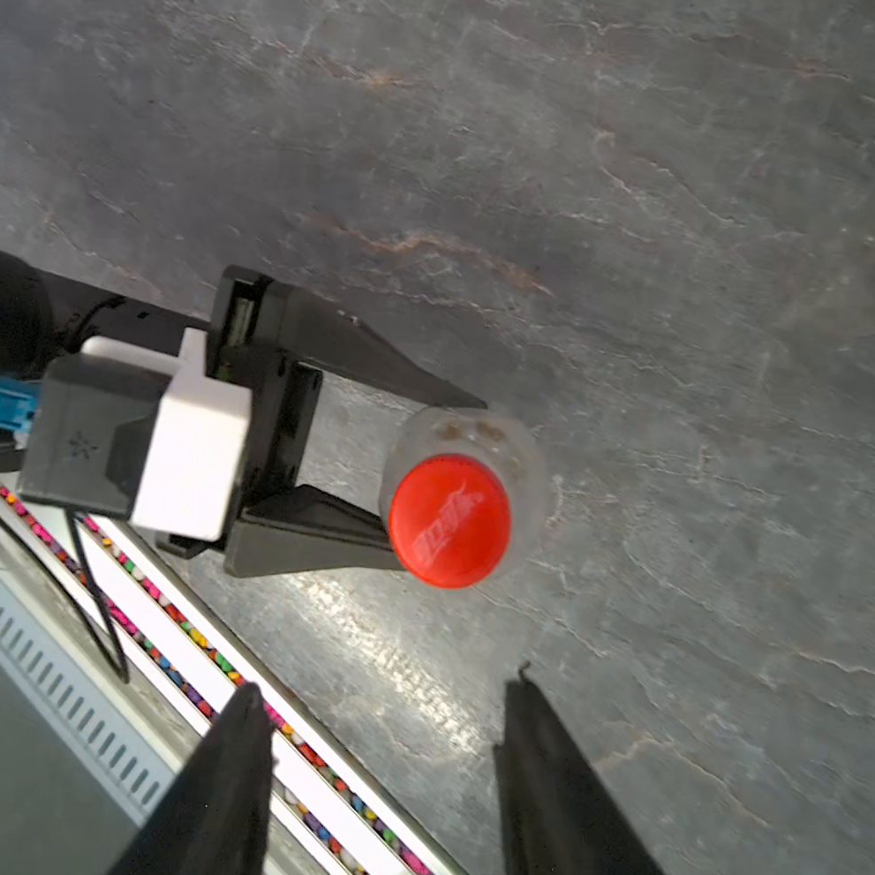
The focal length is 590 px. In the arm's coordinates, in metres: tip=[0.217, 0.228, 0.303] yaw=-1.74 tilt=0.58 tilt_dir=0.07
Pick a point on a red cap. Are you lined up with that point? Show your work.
Red cap: at (449, 520)
Spot straight below the gripper: (453, 513)
Error right in the image ≈ 0.009 m
Error up in the image ≈ 0.025 m
Image right, in the arm's axes = (cos(yaw), sin(yaw)) = (cos(-1.74), sin(-1.74)) = (-0.168, -0.986)
Image up, in the arm's axes = (-sin(yaw), cos(yaw)) = (0.986, -0.168)
Move = error right × image right + error up × image up = 0.009 × (-0.168, -0.986) + 0.025 × (0.986, -0.168) = (0.023, -0.013) m
Goal = tip + move = (0.217, 0.228) + (0.023, -0.013) = (0.240, 0.215) m
Length of the move = √(0.023² + (-0.013)²) = 0.026 m
Lined up (within 0.02 m)? 0.026 ≥ 0.02, so no
